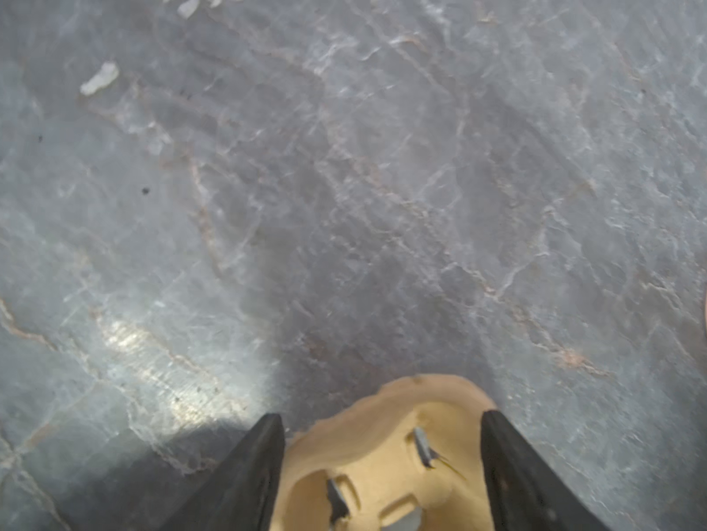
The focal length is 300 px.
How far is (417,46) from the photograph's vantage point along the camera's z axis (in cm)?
15.8

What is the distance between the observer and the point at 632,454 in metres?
0.179

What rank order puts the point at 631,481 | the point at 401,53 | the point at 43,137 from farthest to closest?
1. the point at 631,481
2. the point at 401,53
3. the point at 43,137

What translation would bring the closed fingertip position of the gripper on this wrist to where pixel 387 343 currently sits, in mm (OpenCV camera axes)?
(12, -12, 59)

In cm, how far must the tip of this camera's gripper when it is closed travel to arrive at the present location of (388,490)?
7.4

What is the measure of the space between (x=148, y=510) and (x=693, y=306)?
33.5cm

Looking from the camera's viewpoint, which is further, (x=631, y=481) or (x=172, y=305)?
(x=631, y=481)

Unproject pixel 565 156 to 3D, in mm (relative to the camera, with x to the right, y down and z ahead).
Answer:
(131, -62, 173)

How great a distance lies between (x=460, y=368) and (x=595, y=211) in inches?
5.02

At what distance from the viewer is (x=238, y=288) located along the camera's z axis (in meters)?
0.142

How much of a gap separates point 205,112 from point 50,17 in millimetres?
65

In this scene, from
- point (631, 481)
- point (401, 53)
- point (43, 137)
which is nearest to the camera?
point (43, 137)

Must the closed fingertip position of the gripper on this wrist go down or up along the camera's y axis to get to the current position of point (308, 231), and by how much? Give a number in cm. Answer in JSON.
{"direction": "up", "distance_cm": 6.5}

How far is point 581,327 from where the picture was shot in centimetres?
17.3

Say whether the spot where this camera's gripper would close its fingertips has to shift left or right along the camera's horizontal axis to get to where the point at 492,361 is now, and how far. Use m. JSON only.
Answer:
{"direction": "right", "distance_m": 0.072}

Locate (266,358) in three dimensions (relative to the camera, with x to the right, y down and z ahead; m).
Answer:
(-0.040, 0.040, 0.144)

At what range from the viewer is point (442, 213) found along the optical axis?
6.26 inches

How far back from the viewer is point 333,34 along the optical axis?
0.150 meters

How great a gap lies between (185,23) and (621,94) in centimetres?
25.4

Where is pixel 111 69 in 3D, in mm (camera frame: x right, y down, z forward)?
(-103, -78, 135)

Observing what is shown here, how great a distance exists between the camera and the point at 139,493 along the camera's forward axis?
0.441ft

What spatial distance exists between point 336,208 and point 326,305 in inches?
1.79

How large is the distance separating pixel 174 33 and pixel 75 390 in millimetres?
148

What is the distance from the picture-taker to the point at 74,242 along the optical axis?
132mm

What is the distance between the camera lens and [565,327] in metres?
0.172

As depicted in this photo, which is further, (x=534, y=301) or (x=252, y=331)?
(x=534, y=301)

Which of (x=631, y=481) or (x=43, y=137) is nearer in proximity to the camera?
(x=43, y=137)
